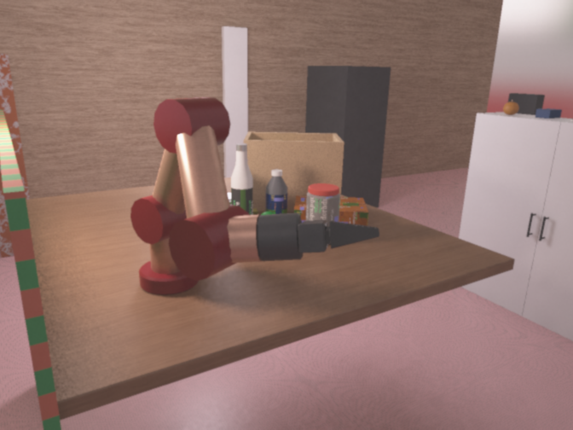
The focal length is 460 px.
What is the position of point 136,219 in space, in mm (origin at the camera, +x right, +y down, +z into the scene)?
(-287, 9, 866)

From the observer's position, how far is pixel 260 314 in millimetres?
820

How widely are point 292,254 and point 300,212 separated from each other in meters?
0.63

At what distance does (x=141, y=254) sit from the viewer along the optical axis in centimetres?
107.0

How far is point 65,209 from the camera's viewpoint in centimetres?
139.5

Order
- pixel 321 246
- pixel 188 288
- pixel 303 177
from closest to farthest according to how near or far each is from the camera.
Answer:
pixel 321 246 → pixel 188 288 → pixel 303 177

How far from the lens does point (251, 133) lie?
153.6 centimetres

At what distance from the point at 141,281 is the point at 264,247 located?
1.224 feet

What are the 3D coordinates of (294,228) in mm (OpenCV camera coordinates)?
(11, 18, 631)

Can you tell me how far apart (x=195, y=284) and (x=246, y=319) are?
167mm

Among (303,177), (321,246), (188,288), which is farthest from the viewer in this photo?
(303,177)

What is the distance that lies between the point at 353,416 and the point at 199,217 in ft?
3.94

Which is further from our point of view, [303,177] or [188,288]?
[303,177]

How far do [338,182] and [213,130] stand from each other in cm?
68.6

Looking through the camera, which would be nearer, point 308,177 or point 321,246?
point 321,246

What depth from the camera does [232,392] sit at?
1665mm

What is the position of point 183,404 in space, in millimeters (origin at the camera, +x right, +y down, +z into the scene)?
(-361, 666, 1594)

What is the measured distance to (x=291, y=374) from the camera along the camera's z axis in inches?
69.77

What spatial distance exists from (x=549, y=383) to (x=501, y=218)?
80.7 cm

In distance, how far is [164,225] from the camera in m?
0.83

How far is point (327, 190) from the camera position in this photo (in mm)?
1109

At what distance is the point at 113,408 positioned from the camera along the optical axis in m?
1.57
